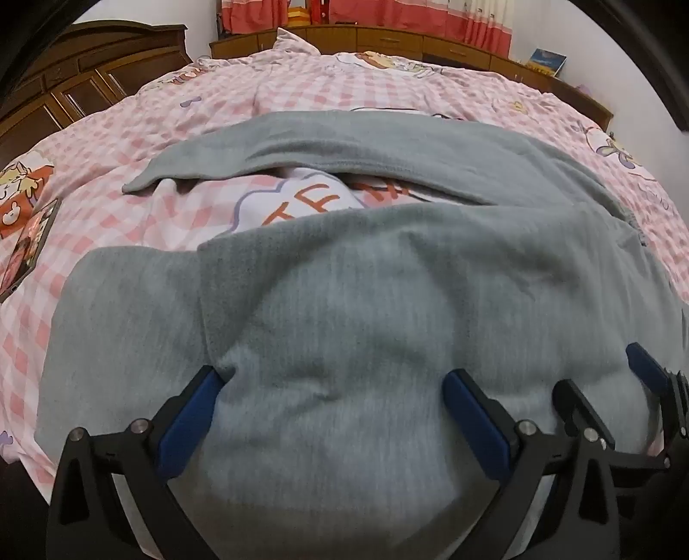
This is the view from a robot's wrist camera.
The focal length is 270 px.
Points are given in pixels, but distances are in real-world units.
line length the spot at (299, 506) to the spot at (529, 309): 0.127 metres
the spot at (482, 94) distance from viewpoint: 0.359 metres
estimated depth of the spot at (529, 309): 0.099 metres
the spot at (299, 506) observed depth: 0.071 metres
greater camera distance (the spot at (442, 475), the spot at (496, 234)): the spot at (496, 234)
